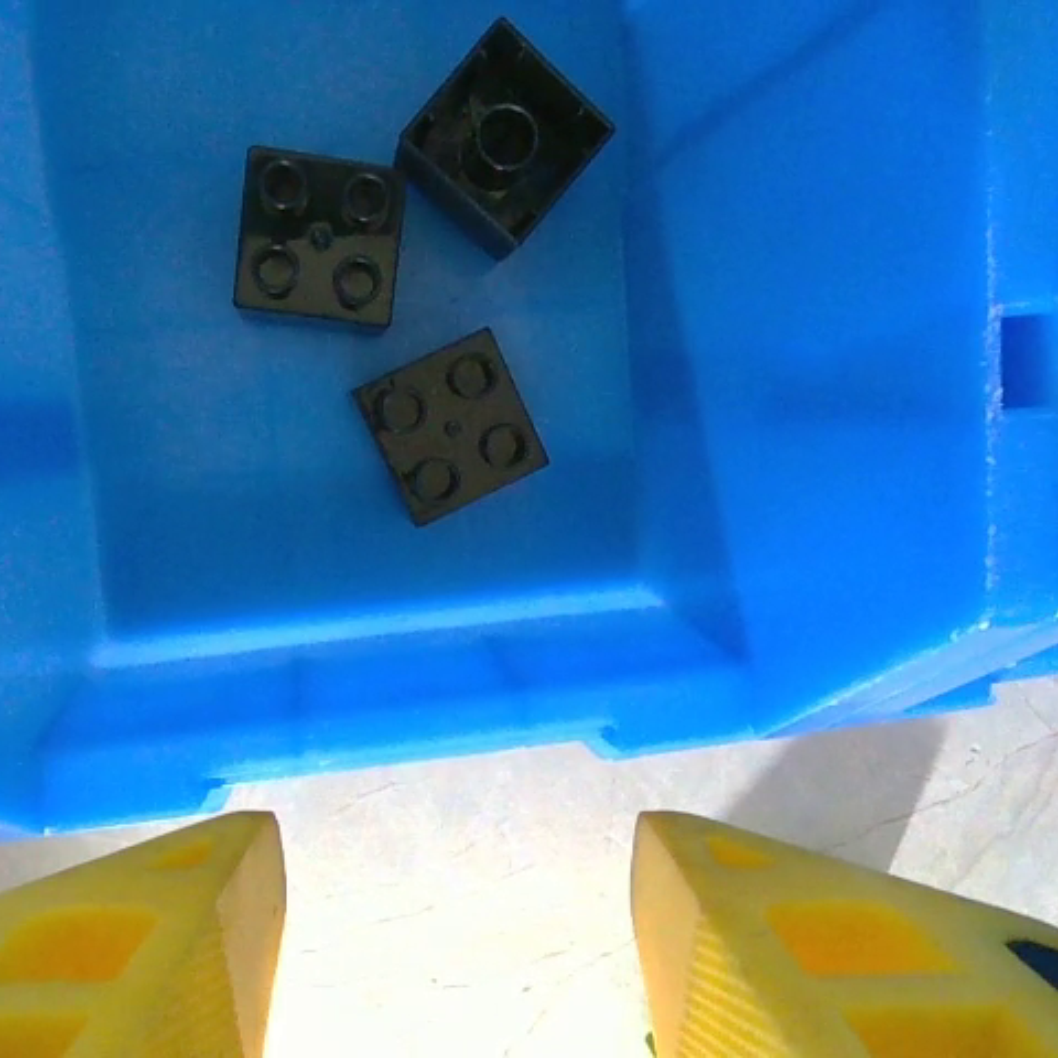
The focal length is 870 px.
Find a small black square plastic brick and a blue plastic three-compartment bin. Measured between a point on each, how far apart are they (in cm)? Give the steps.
Small black square plastic brick: pixel (503, 137), depth ~ 17.6 cm
Blue plastic three-compartment bin: pixel (98, 571), depth ~ 18.9 cm
Offset across the image ~ 12.6 cm
Depth offset = 18.9 - 17.6 = 1.3 cm
Distance = sqrt(offset across the image**2 + depth offset**2) = sqrt(12.6**2 + 1.3**2) = 12.7 cm
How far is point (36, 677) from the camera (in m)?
0.15
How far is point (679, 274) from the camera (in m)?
0.17
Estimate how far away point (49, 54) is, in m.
0.18
